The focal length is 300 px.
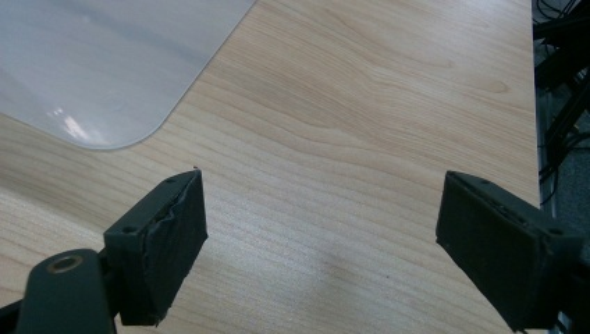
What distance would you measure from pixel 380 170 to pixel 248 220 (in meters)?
0.075

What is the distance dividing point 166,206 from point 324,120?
115 mm

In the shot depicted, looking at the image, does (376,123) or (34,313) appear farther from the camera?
(376,123)

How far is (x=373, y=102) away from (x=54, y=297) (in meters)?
0.171

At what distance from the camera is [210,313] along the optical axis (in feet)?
0.390

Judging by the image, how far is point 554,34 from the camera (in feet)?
3.302

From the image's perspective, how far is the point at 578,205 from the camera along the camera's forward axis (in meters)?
1.075

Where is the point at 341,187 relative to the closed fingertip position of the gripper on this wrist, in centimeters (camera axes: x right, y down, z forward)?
(1.5, 0.2, 4.2)

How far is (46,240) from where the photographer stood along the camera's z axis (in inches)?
4.70

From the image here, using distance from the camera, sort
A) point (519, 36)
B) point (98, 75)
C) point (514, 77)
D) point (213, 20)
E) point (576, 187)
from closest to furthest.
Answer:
point (98, 75) → point (213, 20) → point (514, 77) → point (519, 36) → point (576, 187)

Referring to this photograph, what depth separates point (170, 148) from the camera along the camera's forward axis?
0.479 feet

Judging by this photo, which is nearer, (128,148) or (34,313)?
(34,313)

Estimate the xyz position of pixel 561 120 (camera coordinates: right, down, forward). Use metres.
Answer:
(0.967, -0.171, 1.082)

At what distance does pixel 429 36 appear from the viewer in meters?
0.221

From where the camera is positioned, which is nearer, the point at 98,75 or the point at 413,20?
the point at 98,75

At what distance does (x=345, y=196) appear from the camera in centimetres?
15.2

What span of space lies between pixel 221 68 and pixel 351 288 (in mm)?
135

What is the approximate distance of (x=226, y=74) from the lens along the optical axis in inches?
6.78

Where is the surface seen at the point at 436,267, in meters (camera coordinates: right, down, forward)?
(0.068, 0.048, 0.144)

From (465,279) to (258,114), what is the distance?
0.132m

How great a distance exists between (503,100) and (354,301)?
0.567ft

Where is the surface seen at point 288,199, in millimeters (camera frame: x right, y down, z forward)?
(-2, 15, 146)

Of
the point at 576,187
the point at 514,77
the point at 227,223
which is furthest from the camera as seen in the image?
the point at 576,187

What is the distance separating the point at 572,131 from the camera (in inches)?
43.84

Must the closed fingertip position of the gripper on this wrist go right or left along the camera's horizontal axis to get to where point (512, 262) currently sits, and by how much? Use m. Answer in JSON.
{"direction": "right", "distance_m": 0.041}

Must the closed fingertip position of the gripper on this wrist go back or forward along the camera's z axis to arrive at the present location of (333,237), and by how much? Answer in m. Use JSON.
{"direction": "forward", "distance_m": 0.029}

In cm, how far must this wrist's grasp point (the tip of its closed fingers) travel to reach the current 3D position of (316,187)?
3.9
